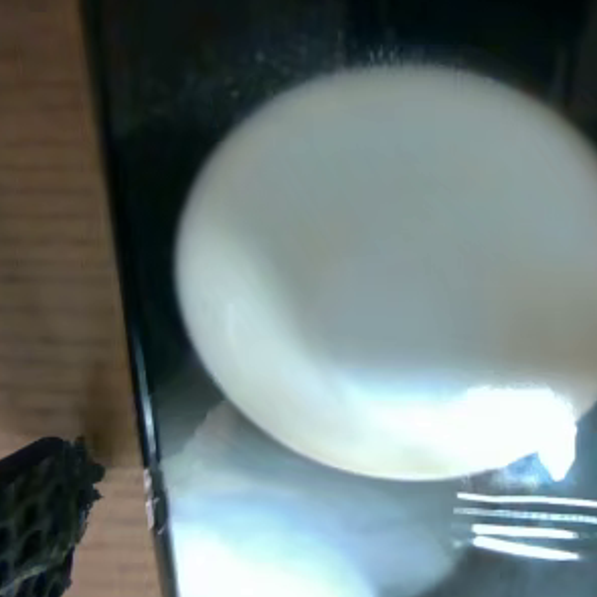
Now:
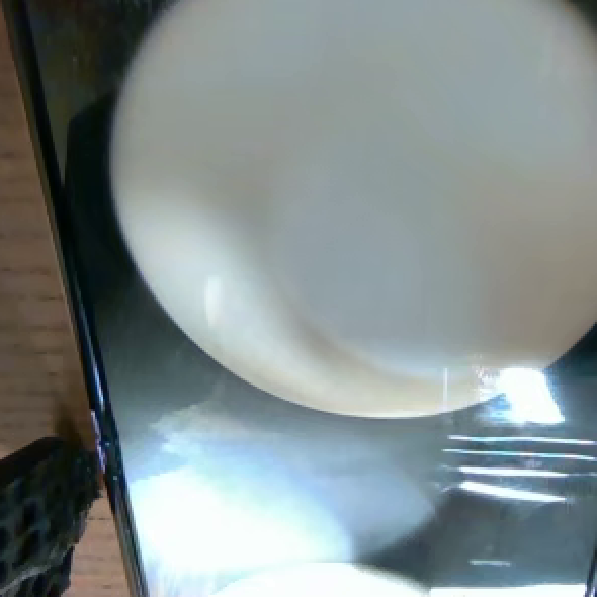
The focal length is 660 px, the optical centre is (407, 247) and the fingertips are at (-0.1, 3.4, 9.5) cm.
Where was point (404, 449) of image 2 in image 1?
[424, 508]
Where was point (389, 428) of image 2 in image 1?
[410, 488]
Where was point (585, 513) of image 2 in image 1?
[594, 571]
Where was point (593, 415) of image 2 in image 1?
out of view
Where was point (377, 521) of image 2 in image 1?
[398, 575]
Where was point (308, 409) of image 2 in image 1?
[336, 470]
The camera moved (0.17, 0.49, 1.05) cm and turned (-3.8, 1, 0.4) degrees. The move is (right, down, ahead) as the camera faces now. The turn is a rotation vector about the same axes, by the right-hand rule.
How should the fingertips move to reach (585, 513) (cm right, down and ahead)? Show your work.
Match in image 1: (594, 571)
Lens distortion: small
Corrected for the turn = (594, 571) rotated by (3.8, -1, -0.4) degrees = (578, 516)
Shift in x = 578 - 585 = -7 px, too small to triangulate
Depth by eye: about 9.2 cm
Right of the camera = (x - centre x) * depth / focal length = (585 - 407) * 9.2 / 660 = 2.5 cm
Down from the camera = (y - centre y) * depth / focal length = (513 - 247) * 9.2 / 660 = 3.7 cm
Offset = (right, down, depth) - fingertips = (2.5, 3.7, 9.2) - (-0.1, 3.4, 9.5) = (2.6, 0.3, -0.3) cm
Between the fingers? maybe
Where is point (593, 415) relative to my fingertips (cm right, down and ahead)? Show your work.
Match in image 1: out of view, so can't triangulate
Depth by eye: about 8.4 cm
Right of the camera = (x - centre x) * depth / focal length = (593 - 407) * 8.4 / 660 = 2.4 cm
Down from the camera = (y - centre y) * depth / focal length = (415 - 247) * 8.4 / 660 = 2.1 cm
Offset = (right, down, depth) - fingertips = (2.4, 2.1, 8.4) - (-0.1, 3.4, 9.5) = (2.5, -1.3, -1.1) cm
Between the fingers? maybe
